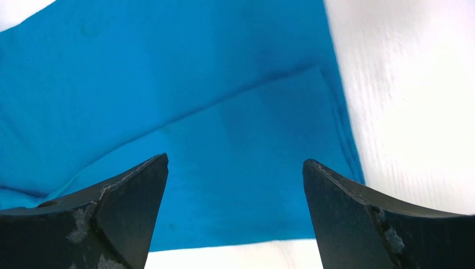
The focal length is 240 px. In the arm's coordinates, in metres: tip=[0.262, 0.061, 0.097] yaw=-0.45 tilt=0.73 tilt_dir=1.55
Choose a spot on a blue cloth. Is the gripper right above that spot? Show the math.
Blue cloth: pixel (195, 79)
Where the gripper would land: (266, 134)
Error right in the picture ≈ -0.073 m
Error up in the picture ≈ 0.049 m
Picture right, in the arm's axes = (cos(yaw), sin(yaw)) = (cos(-0.45), sin(-0.45)) = (0.900, -0.435)
Picture up, in the arm's axes = (-sin(yaw), cos(yaw)) = (0.435, 0.900)
Move = error right * picture right + error up * picture up = -0.073 * (0.900, -0.435) + 0.049 * (0.435, 0.900) = (-0.044, 0.076) m
New position = tip + move = (0.262, 0.061) + (-0.044, 0.076) = (0.218, 0.137) m
Length of the move = sqrt((-0.044)^2 + 0.076^2) = 0.088 m
Lined up (within 0.02 m)? 0.088 >= 0.02, so no
